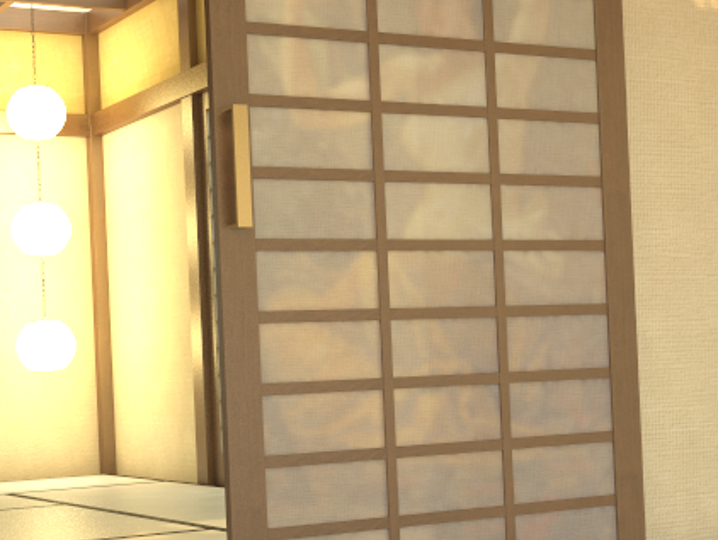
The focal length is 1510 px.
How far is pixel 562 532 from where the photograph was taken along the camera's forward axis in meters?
4.19

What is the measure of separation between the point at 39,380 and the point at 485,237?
19.9ft

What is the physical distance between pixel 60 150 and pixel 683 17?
5936 mm

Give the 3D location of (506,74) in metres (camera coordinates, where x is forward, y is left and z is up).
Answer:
(4.21, -0.40, 0.53)

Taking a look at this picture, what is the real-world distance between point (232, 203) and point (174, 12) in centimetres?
544

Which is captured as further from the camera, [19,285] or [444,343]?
[19,285]

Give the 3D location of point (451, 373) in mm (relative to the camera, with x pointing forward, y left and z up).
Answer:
(4038, -247, -278)

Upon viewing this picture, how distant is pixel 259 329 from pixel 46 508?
12.9 ft

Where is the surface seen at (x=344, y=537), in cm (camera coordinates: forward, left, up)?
(383, 4, -68)

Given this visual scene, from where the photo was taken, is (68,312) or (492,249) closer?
(492,249)

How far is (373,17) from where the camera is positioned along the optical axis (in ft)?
13.1

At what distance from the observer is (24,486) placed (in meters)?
8.90

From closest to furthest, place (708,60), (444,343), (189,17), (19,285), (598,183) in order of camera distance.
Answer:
(444,343) → (598,183) → (708,60) → (189,17) → (19,285)

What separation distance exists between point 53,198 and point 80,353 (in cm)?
103

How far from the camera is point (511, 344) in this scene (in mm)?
4146

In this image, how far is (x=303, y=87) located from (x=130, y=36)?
5.88m

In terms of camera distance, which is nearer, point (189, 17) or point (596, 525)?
point (596, 525)

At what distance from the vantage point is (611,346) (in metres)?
4.32

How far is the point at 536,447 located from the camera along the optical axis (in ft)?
13.7

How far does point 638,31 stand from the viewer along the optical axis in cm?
460

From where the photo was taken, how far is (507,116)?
4.19 metres

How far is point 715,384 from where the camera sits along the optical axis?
466 centimetres

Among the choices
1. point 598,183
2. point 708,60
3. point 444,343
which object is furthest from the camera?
point 708,60
